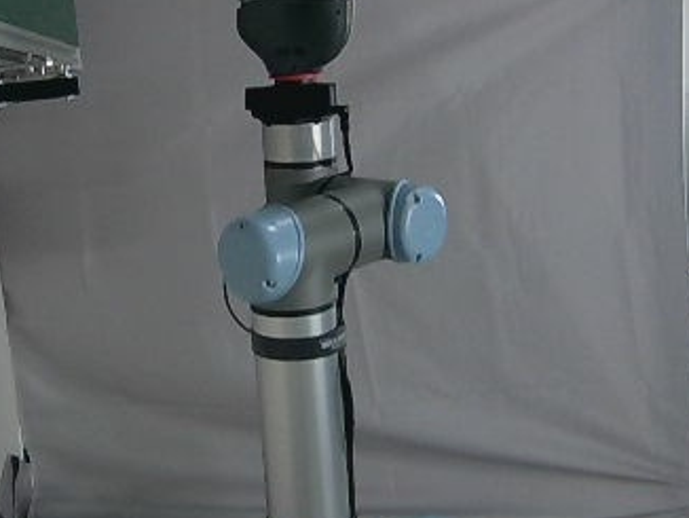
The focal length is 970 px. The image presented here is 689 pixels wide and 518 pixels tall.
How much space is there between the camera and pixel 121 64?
1258 millimetres

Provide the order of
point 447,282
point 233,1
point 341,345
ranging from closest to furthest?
1. point 341,345
2. point 233,1
3. point 447,282

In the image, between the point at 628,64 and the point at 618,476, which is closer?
the point at 628,64

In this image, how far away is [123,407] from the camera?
53.29 inches

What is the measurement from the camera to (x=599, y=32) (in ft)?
4.302

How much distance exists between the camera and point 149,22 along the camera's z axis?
1250mm

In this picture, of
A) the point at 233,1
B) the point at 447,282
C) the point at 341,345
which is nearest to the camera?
the point at 341,345

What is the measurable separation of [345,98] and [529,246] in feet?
1.038

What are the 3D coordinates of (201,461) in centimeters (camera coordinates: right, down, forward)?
(-19.9, 28.2, 137.3)

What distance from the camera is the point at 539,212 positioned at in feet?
4.425

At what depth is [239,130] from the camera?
50.57 inches

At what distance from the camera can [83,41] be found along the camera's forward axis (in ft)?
4.098

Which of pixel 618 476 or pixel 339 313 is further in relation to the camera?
pixel 618 476

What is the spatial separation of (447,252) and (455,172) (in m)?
0.109

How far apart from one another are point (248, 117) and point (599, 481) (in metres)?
0.690

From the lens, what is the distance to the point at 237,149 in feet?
4.230

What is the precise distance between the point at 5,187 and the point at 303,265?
62.5 cm

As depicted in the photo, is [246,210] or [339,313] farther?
[246,210]

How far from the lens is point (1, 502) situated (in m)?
1.221

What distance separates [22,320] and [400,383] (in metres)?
0.528

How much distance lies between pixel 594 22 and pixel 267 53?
1.821 feet

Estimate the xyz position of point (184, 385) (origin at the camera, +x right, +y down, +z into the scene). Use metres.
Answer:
(-0.220, 0.175, 1.351)

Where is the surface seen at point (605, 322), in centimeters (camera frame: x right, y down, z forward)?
(34.7, 8.3, 138.2)
